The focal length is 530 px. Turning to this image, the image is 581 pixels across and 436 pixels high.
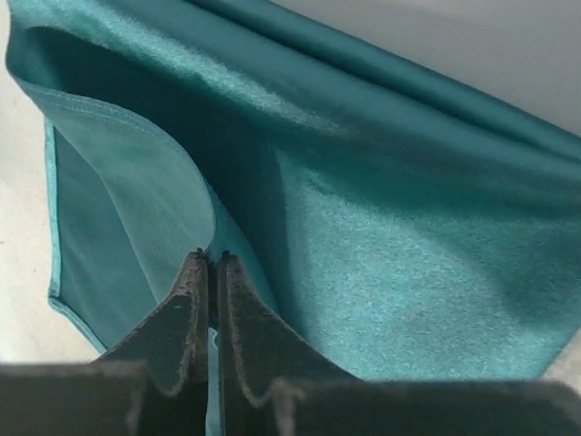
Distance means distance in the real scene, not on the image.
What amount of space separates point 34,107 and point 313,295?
198 millimetres

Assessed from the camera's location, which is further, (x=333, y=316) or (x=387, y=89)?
(x=333, y=316)

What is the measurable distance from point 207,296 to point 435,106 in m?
0.068

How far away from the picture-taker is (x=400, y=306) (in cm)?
15.9

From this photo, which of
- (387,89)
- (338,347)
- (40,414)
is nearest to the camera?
(40,414)

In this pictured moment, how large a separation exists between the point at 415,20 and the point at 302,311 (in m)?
0.102

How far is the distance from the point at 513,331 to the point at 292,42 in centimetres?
9.3

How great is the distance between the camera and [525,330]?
13.2 cm

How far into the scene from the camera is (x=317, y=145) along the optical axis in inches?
5.84

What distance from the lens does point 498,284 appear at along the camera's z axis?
133 millimetres

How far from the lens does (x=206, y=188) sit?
168mm

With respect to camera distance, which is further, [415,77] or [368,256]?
[368,256]

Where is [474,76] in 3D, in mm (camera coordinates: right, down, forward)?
(41, -32, 123)

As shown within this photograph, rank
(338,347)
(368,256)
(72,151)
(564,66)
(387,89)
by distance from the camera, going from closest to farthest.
(564,66) → (387,89) → (368,256) → (338,347) → (72,151)

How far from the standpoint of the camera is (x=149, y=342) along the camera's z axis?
8.3 centimetres

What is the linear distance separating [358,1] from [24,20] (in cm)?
15.6

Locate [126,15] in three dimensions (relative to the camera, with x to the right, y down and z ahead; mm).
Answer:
(-55, -68, 169)

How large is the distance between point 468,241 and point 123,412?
11.6cm

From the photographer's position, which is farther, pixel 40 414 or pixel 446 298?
pixel 446 298

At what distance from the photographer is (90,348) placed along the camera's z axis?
34.6 centimetres

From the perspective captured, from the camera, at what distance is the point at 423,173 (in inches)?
5.11

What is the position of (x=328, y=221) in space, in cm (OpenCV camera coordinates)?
(1.1, 0.1, 16.4)

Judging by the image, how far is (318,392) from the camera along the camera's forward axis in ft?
0.109
